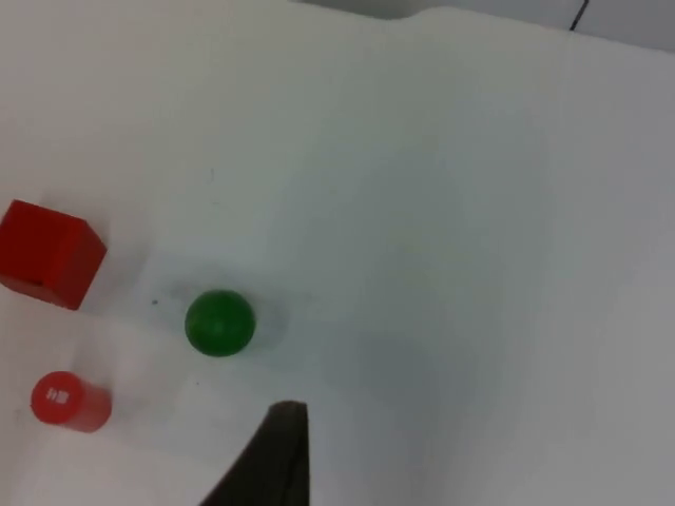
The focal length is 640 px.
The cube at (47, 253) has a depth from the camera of 395 mm.
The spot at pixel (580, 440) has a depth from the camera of 425 mm.
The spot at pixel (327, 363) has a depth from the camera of 433 mm.
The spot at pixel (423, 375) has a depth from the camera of 434 mm.
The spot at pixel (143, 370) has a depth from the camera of 423 mm.
